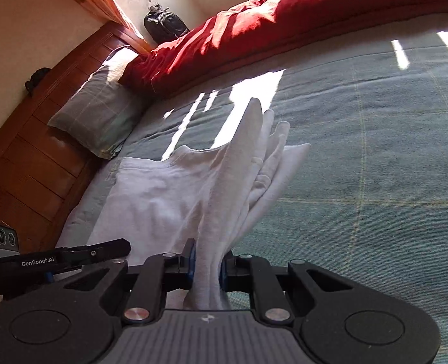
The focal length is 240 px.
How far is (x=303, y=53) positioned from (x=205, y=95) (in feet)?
1.145

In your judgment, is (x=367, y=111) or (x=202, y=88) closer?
(x=367, y=111)

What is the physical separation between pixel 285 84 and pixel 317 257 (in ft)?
1.351

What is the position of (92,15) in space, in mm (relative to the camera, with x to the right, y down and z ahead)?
(-845, -1124, 1121)

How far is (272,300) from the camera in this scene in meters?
0.062

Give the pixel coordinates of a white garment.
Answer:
[165,201]

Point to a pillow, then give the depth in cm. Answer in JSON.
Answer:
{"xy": [101, 111], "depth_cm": 98.8}

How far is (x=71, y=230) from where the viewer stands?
0.800 metres

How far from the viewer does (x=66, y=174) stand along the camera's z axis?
0.961 meters

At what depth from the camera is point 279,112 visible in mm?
459

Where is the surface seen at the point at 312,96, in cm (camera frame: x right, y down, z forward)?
(17.5, -16.7, 42.5)

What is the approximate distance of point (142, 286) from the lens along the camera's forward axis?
6.5 centimetres

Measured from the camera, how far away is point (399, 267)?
0.594 feet

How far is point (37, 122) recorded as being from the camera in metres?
0.872

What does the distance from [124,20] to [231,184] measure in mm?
1700

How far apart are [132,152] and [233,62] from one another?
492mm

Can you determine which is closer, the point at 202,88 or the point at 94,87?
the point at 202,88

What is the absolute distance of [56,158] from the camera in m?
0.932

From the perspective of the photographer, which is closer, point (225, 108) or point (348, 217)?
point (348, 217)
